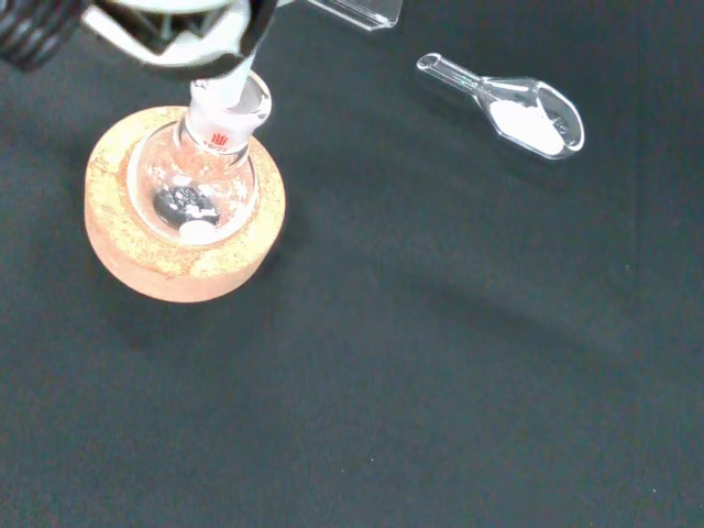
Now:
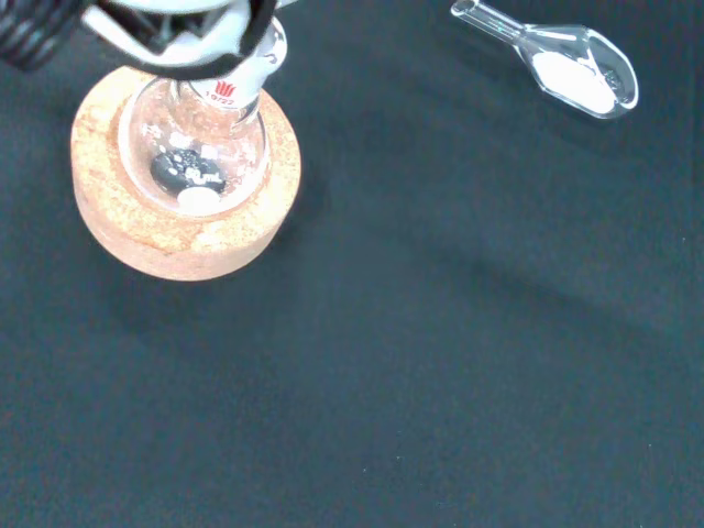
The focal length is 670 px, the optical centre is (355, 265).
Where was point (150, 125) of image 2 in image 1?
[154, 167]
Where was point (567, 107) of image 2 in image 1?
[521, 149]
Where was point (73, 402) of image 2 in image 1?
[84, 409]
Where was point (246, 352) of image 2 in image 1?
[237, 366]
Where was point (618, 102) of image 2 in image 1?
[566, 145]
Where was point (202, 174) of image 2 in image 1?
[200, 209]
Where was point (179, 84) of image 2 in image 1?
[183, 133]
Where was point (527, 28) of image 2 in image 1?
[484, 80]
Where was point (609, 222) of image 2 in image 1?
[560, 251]
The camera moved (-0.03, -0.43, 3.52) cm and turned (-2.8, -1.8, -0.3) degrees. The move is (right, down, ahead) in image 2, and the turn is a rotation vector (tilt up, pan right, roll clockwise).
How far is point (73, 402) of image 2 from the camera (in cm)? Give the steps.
In image 1: (84, 409)
Lens distortion: small
Corrected for the turn = (84, 409) rotated by (2.8, 1.8, 0.3) degrees = (110, 372)
Disparity in x = 110 − 73 = 37 px
Pixels from centre = 110 − 355 = -245 px
Depth = (focal length × move right − pixels from centre × move ahead) ÷ disparity = (670 × (-0.03) − (-245) × 3.52) ÷ 37 = (-20.1 − (-862.4)) ÷ 37 = 842.3 ÷ 37 = 22.8 cm
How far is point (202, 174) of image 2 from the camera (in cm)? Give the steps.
In image 1: (200, 209)
Lens distortion: small
Corrected for the turn = (200, 209) rotated by (2.8, 1.8, 0.3) degrees = (222, 176)
Disparity in x = 222 − 202 = 20 px
Pixels from centre = 222 − 355 = -133 px
Depth = (focal length × move right − pixels from centre × move ahead) ÷ disparity = (670 × (-0.03) − (-133) × 3.52) ÷ 20 = (-20.1 − (-468.16)) ÷ 20 = 448.06 ÷ 20 = 22.4 cm
